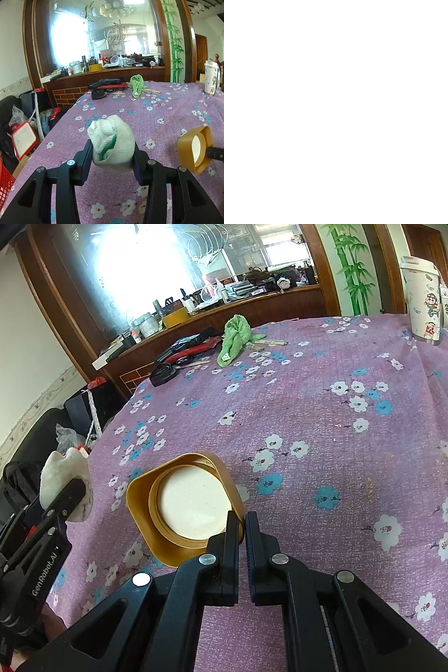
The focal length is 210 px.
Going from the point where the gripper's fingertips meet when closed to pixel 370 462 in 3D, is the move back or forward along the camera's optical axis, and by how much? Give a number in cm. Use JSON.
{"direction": "forward", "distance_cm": 2.5}

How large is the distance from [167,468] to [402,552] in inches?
6.71

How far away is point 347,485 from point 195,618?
5.92 inches

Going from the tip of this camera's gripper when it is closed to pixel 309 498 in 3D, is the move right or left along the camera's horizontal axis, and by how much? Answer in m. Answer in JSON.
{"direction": "right", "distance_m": 0.059}

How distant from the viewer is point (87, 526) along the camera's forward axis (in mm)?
241

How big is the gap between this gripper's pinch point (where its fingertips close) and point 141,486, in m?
0.068

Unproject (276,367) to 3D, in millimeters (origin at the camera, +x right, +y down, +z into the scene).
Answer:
(83, -132, 322)

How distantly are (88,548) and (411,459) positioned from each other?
0.372 m

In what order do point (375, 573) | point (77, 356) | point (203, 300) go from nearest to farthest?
point (375, 573) → point (203, 300) → point (77, 356)

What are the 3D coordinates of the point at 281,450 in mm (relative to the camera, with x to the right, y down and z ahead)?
(56, 2, 201)

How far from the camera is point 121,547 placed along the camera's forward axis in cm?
19.3

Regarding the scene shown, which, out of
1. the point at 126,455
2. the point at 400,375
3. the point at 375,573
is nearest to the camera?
the point at 375,573

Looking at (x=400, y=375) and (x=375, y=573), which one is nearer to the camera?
(x=375, y=573)

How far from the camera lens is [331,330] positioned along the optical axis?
0.372m

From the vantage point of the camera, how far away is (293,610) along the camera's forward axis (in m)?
0.046

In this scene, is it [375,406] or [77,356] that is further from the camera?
[77,356]

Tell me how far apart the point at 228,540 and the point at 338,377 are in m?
0.260

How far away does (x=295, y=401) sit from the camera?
243 mm

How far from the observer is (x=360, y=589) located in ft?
0.158

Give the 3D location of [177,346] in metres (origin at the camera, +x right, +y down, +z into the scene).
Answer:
(-0.130, -0.277, 0.523)

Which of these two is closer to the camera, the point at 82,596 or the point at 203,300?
the point at 82,596

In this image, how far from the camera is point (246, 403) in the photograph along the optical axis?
0.913ft

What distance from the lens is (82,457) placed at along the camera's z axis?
0.557 feet

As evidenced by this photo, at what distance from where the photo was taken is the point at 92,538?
22.1cm

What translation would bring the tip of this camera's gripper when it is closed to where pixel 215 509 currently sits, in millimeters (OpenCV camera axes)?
(-15, -9, -5)

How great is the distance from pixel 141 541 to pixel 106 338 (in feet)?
4.420

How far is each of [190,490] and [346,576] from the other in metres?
0.098
